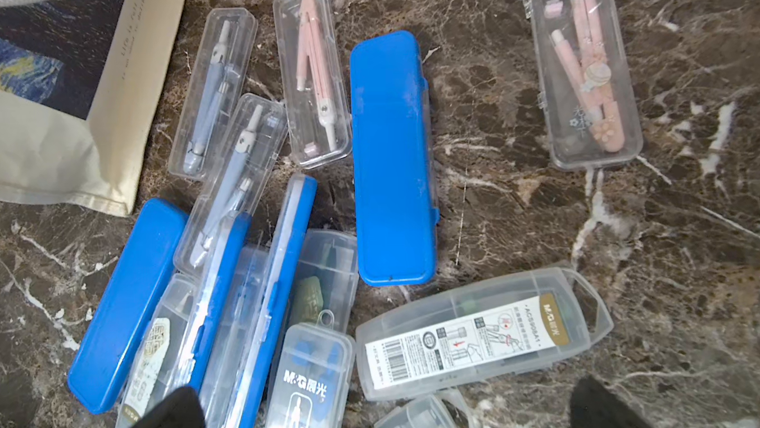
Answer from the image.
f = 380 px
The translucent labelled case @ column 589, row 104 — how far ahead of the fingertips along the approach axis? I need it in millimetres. 147 mm or so.
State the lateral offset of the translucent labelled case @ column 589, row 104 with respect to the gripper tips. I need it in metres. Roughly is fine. Roughly 0.11 m right for the translucent labelled case @ column 589, row 104.
